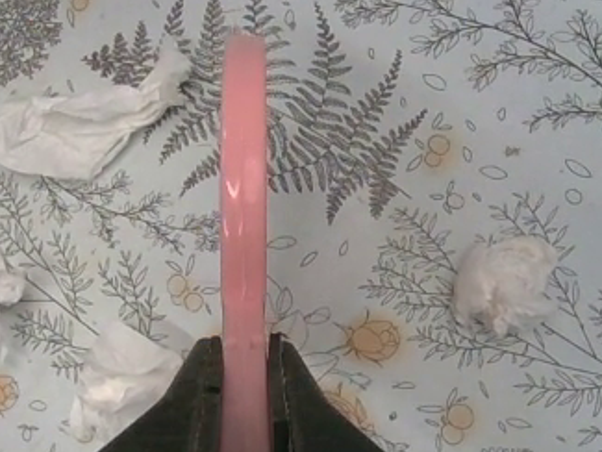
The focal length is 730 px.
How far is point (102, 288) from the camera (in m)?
0.326
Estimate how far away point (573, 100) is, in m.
0.287
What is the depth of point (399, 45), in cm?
30.6
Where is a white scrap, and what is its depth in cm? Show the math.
Location: (504, 275)
Endpoints: (454, 286), (545, 286)
Span in pixels = 545 − 454 = 91 px
True span ≈ 3.2 cm
Depth = focal length × true span ÷ span in pixels = 730 × 3.2 ÷ 91 = 25.7 cm
